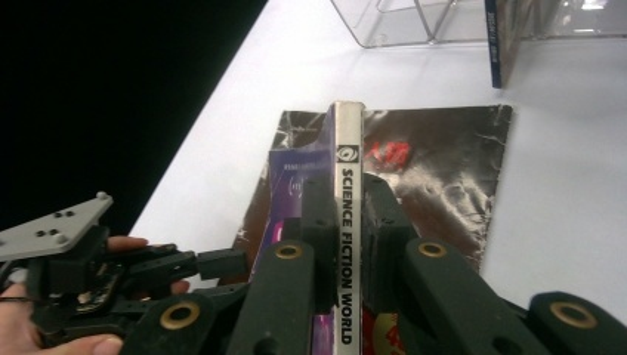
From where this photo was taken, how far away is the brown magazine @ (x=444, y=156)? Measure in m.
Its depth is about 0.227 metres.
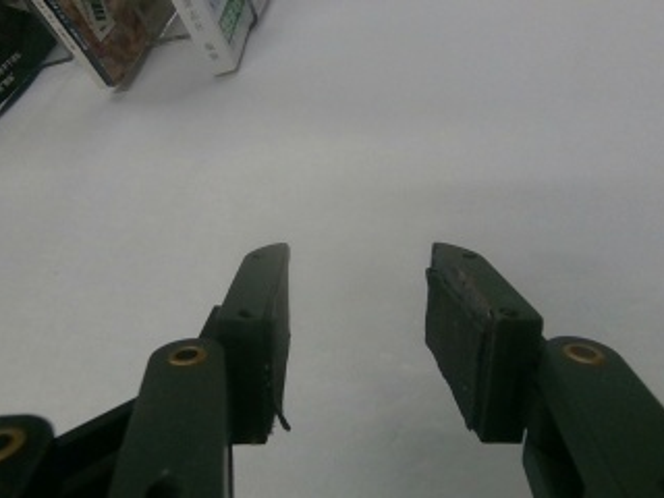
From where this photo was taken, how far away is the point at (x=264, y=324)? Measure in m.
Its depth is about 0.072 metres.
